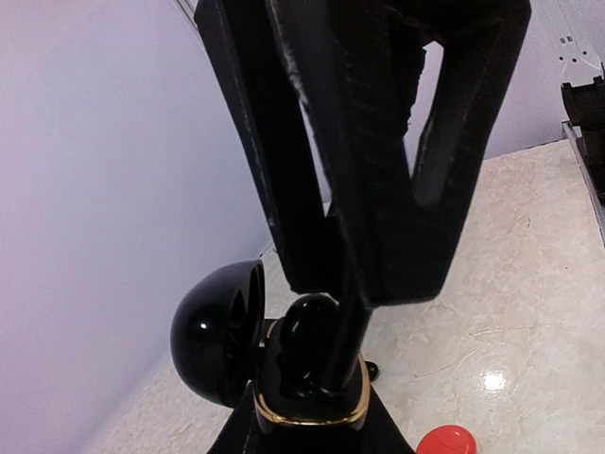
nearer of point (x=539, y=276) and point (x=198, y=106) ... Point (x=539, y=276).
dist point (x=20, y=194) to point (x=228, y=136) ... 54.4 cm.
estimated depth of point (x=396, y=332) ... 36.6 cm.
